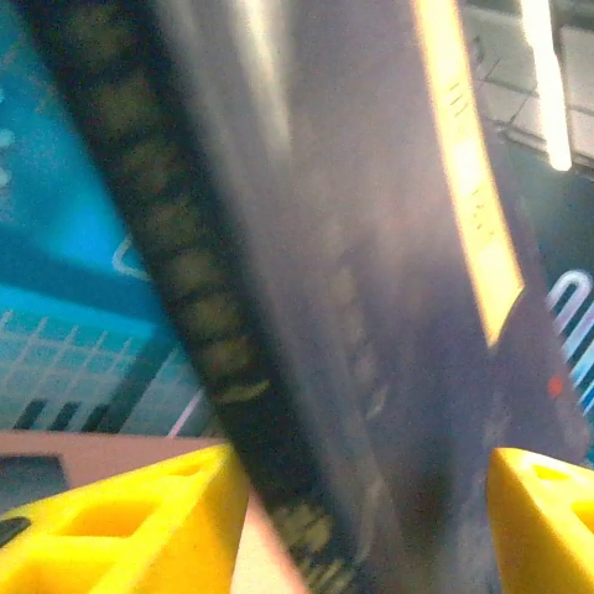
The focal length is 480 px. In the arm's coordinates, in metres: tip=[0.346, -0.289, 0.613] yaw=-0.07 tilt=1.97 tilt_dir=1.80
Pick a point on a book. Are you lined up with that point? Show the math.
Book: at (332, 238)
Going straight down, the gripper lands at: (365, 473)
Gap right in the image: about -0.027 m
Gap up in the image: about -0.027 m (as if seen from straight overhead; perspective puts the point's pixel above the landing spot)
Image right, in the arm's axes = (cos(yaw), sin(yaw)) = (cos(-0.07), sin(-0.07)) = (0.998, -0.070)
Image up, in the arm's axes = (-sin(yaw), cos(yaw)) = (0.070, 0.998)
Move = gap right * image right + gap up * image up = -0.027 * (0.998, -0.070) + (-0.027) * (0.070, 0.998) = (-0.029, -0.025) m
Goal = tip + move = (0.346, -0.289) + (-0.029, -0.025) = (0.317, -0.314) m
Length of the move = sqrt((-0.029)^2 + (-0.025)^2) = 0.038 m
Lined up (within 0.02 m)? 0.038 >= 0.02, so no
